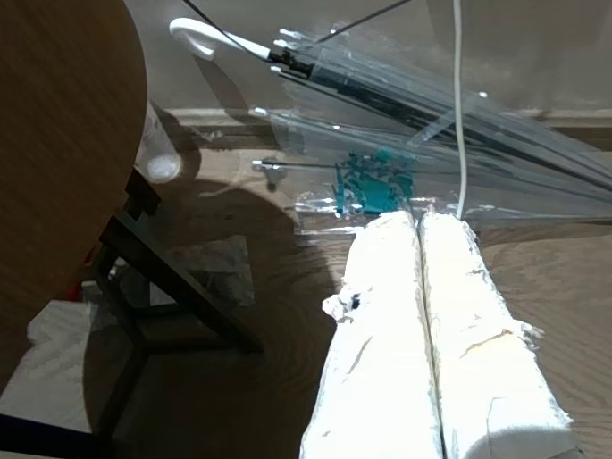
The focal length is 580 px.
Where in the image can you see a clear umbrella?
(369, 187)

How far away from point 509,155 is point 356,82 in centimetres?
21.1

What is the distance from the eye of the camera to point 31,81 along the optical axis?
11.09 inches

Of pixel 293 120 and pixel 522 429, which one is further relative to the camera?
pixel 293 120

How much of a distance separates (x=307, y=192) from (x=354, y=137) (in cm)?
13.9

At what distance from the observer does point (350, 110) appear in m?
0.721

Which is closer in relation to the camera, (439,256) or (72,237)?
(439,256)

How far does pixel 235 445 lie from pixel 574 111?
62.4cm

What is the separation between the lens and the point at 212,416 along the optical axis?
73.6 centimetres

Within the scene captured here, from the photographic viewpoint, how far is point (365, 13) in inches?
25.21

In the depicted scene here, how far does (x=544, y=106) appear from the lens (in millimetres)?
762

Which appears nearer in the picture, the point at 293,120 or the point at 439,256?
the point at 439,256

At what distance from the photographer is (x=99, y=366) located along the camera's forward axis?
2.613ft

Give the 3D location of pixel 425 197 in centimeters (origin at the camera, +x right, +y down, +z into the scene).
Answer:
(15.7, -4.1, 75.2)

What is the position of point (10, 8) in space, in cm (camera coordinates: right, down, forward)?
(-12.3, -9.2, 26.3)

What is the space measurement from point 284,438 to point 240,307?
0.185 metres

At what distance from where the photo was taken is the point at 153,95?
849mm

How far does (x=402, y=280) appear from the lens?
0.316ft
